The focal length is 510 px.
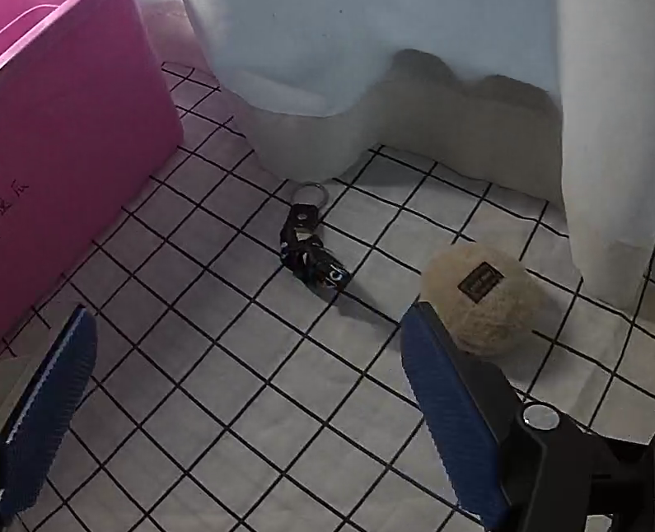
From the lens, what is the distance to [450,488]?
0.271 m

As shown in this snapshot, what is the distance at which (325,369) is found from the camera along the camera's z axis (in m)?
0.319

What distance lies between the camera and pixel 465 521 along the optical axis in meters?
0.258

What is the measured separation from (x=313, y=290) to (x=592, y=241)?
0.615 feet

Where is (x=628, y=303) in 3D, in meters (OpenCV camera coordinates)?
(0.206, 0.032, 0.301)

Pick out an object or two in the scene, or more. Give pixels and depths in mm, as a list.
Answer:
- dark tag (480, 279): 289 mm
- black keychain (313, 254): 328 mm
- pink tub (49, 159): 310 mm

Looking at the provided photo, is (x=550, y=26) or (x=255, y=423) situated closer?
(x=550, y=26)

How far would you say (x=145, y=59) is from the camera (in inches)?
13.65

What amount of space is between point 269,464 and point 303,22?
269 millimetres

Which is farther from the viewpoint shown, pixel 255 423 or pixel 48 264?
pixel 48 264

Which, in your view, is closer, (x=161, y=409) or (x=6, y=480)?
(x=6, y=480)

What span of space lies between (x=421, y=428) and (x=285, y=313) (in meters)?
0.120

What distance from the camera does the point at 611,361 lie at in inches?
11.32

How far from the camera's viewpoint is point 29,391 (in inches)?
3.07

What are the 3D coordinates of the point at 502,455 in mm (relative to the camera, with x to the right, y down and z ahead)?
(30, 33, 78)

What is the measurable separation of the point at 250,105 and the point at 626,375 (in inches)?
12.92

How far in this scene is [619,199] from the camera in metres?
0.231

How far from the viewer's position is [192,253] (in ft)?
1.243
